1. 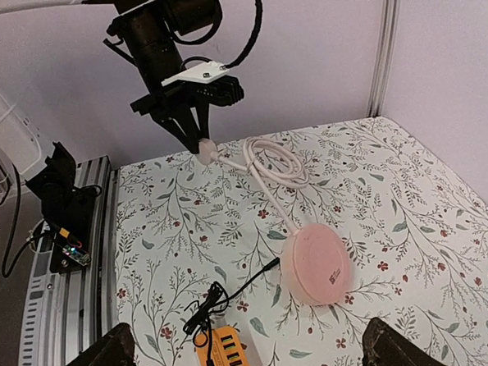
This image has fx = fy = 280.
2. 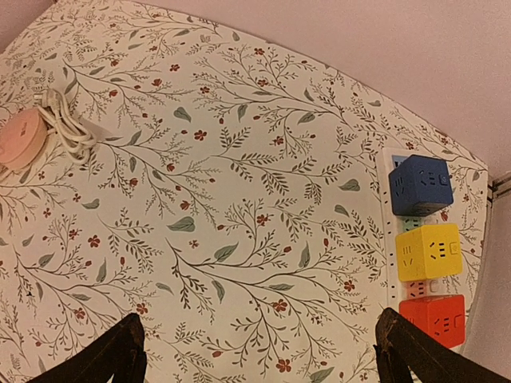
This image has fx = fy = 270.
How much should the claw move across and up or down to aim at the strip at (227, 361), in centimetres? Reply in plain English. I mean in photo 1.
Needs 2 cm left and 18 cm down to point at the strip at (227, 361).
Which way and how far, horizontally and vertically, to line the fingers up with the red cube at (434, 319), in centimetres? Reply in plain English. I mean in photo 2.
Adjust 18 cm right and 13 cm down.
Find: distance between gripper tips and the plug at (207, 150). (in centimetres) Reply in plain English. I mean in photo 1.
approx 30 cm
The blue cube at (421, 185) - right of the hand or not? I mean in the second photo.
Yes.
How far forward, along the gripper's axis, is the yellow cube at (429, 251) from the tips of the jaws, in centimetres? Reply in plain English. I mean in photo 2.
Approx. 13 cm.
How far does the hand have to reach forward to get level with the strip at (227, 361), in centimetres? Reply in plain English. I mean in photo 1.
10 cm from the fingertips.
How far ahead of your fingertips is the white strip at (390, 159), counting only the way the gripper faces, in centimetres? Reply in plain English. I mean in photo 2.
27 cm along the approach axis.
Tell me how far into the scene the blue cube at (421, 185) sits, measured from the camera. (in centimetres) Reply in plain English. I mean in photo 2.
The camera is 27 cm from the blue cube at (421, 185).
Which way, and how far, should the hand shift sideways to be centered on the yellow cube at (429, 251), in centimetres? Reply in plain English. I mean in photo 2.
18 cm right to line up with the yellow cube at (429, 251).
